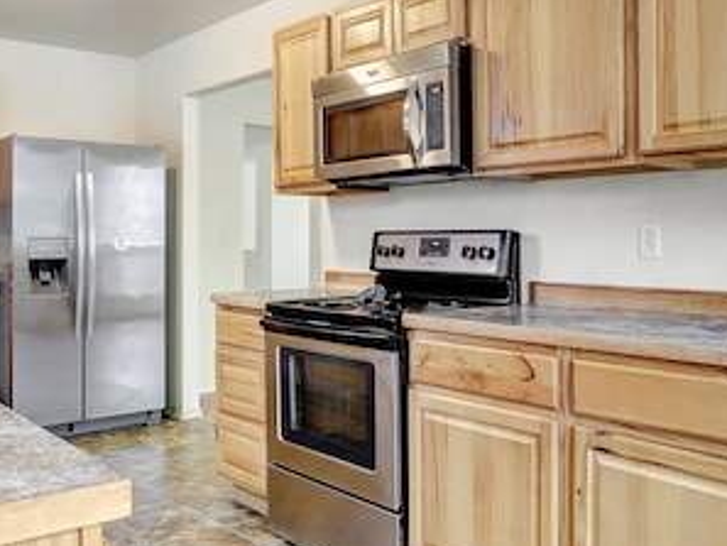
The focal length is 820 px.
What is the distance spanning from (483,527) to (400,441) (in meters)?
0.37

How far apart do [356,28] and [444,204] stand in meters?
0.77

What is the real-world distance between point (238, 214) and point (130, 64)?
49.4 inches

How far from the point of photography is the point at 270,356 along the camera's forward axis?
3097 millimetres

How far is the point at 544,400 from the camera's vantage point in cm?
213

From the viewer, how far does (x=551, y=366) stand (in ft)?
6.92

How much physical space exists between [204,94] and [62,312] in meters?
1.56

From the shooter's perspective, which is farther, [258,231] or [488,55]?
[258,231]

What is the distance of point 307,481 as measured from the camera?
2.93m

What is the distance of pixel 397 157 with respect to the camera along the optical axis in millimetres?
2834

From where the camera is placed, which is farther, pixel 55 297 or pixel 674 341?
pixel 55 297

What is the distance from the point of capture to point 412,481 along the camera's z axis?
8.29 feet

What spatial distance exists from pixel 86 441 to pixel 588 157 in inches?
131

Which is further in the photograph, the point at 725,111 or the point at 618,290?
the point at 618,290

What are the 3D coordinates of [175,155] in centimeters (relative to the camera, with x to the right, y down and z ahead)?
(-117, -73, 505)

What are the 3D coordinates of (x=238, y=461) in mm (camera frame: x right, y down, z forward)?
(-518, 776, 3408)

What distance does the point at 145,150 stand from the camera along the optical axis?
4736 mm

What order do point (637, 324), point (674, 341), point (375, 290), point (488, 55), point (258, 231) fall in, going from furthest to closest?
point (258, 231) → point (375, 290) → point (488, 55) → point (637, 324) → point (674, 341)

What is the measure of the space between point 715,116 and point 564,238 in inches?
32.8

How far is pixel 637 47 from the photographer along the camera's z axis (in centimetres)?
223

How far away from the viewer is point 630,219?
264cm

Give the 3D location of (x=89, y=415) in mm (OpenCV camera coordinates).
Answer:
(-1546, 796, 4619)

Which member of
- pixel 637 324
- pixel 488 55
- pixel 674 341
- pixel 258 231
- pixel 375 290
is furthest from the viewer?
pixel 258 231
